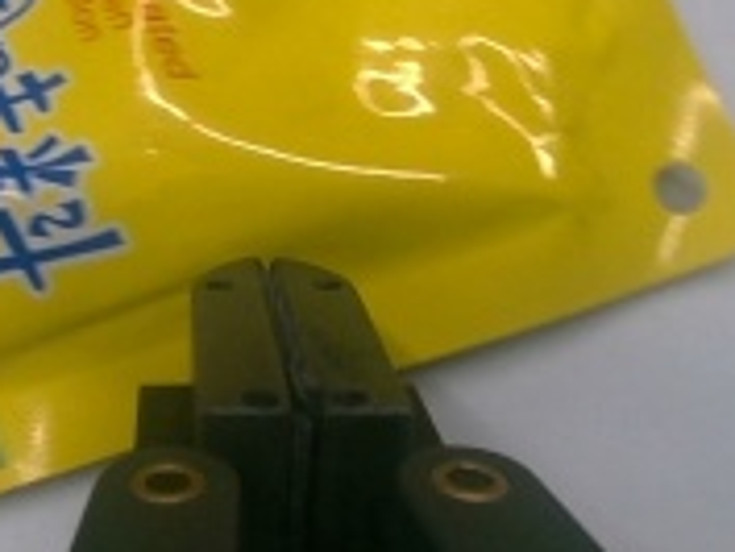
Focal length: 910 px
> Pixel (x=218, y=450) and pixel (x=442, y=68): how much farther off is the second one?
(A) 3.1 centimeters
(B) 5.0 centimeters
(A) 3.1 centimeters
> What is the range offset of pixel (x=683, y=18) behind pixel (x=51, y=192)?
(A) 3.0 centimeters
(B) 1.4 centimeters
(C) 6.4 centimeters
(C) 6.4 centimeters
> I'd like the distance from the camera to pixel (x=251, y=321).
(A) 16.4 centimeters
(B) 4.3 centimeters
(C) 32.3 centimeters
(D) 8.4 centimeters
(D) 8.4 centimeters
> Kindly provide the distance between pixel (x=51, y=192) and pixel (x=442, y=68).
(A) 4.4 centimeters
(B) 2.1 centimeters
(A) 4.4 centimeters
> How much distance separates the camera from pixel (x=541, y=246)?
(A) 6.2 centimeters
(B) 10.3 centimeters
(B) 10.3 centimeters
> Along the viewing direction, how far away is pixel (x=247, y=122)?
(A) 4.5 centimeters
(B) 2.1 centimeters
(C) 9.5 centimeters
(C) 9.5 centimeters
